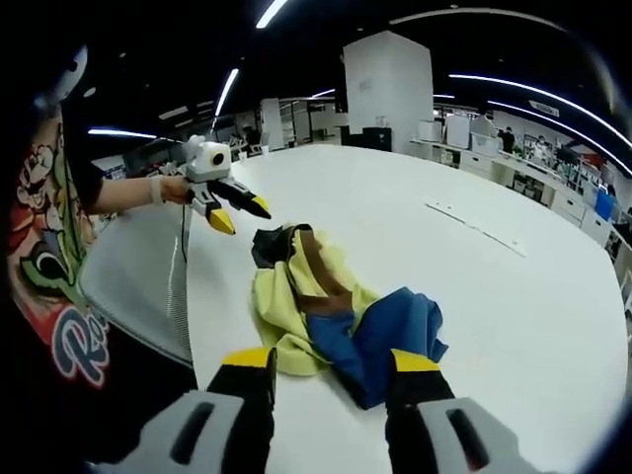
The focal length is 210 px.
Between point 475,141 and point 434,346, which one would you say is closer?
point 434,346

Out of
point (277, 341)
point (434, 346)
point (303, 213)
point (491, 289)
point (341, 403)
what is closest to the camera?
point (341, 403)

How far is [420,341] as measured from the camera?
152 mm

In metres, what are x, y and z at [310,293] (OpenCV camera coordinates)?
(-0.018, 0.045, 0.227)

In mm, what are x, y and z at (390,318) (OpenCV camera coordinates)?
(57, 59, 176)

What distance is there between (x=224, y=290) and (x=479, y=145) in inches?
97.32

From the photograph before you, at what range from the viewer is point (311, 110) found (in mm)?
4948

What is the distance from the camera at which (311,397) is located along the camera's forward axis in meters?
0.158

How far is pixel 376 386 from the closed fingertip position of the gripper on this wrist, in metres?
0.065

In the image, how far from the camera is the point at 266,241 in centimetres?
33.9

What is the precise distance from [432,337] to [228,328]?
0.768 ft

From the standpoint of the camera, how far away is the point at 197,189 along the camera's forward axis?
275mm

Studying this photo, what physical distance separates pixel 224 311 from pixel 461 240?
425mm

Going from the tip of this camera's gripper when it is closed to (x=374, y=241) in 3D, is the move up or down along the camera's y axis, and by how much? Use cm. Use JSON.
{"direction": "up", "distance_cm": 7.6}

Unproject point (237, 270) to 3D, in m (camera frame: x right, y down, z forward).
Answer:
(-0.148, 0.028, 0.322)

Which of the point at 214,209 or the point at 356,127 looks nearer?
the point at 214,209

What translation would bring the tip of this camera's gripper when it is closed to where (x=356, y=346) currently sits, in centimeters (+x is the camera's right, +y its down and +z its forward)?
(1.6, 2.9, 4.9)

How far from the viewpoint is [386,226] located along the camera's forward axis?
404 millimetres

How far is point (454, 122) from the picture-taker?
5.453 ft

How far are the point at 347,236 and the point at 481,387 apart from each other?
32.2 cm

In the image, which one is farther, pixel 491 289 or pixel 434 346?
pixel 491 289

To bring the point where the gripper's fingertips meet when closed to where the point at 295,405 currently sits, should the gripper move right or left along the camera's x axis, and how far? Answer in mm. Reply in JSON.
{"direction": "left", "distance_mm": 40}

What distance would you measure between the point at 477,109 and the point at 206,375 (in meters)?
6.569

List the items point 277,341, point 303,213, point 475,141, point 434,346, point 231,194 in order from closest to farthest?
1. point 434,346
2. point 277,341
3. point 231,194
4. point 303,213
5. point 475,141

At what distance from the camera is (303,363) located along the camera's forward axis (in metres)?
0.180

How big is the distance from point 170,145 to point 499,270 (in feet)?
23.167

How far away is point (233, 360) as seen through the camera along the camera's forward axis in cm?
8.2
